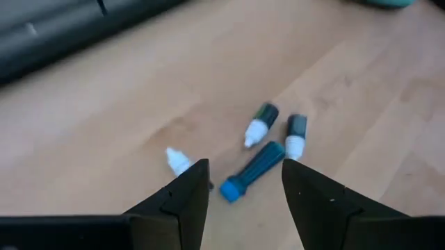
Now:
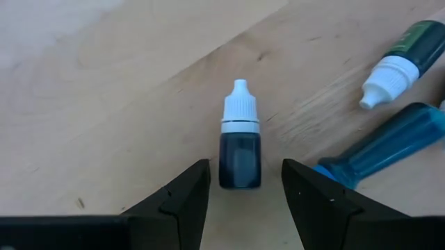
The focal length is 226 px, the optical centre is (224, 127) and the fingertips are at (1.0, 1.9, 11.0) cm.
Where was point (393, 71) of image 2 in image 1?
[256, 127]
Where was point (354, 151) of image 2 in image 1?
[243, 170]
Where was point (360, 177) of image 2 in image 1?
[247, 182]
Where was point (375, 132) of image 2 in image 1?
[253, 159]
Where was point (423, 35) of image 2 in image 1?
[264, 109]
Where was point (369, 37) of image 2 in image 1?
[245, 113]
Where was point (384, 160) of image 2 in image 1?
[257, 172]
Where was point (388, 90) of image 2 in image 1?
[255, 137]
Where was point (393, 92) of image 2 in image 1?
[257, 137]
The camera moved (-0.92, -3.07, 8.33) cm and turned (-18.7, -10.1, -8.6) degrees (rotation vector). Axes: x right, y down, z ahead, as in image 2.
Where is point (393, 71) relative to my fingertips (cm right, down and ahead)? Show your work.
Match in image 1: (256, 127)
Lens distortion: small
Without the rotation = (256, 127) rotated by (18.7, 10.1, 8.6) degrees = (307, 58)
Disparity in x = 307 - 393 = -86 px
Pixels from centre = 307 - 224 = 83 px
Depth = (focal length * move right - pixels from centre * move ahead) / disparity = (226 * (-0.92) - 83 * 8.33) / (-86) = (-207.92 - 691.39) / (-86) = -899.31 / (-86) = 10.5 cm
Right of the camera: about 8.0 cm
Down from the camera: about -2.7 cm
Offset = (right, down, depth) - fingertips = (8.0, -2.7, 10.5) - (1.0, 1.9, 11.0) = (7.0, -4.6, -0.5) cm
Between the fingers? no
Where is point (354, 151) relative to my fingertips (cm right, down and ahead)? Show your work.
Match in image 1: (243, 170)
Lens distortion: small
Without the rotation = (243, 170) rotated by (18.7, 10.1, 8.6) degrees = (283, 101)
Disparity in x = 283 - 354 = -71 px
Pixels from centre = 283 - 224 = 59 px
Depth = (focal length * move right - pixels from centre * move ahead) / disparity = (226 * (-0.92) - 59 * 8.33) / (-71) = (-207.92 - 491.47) / (-71) = -699.39 / (-71) = 9.9 cm
Right of the camera = (x - centre x) * depth / focal length = (354 - 224) * 9.9 / 226 = 5.7 cm
Down from the camera = (y - centre y) * depth / focal length = (151 - 127) * 9.9 / 226 = 1.1 cm
Offset = (right, down, depth) - fingertips = (5.7, 1.1, 9.9) - (1.0, 1.9, 11.0) = (4.7, -0.8, -1.1) cm
Between the fingers? maybe
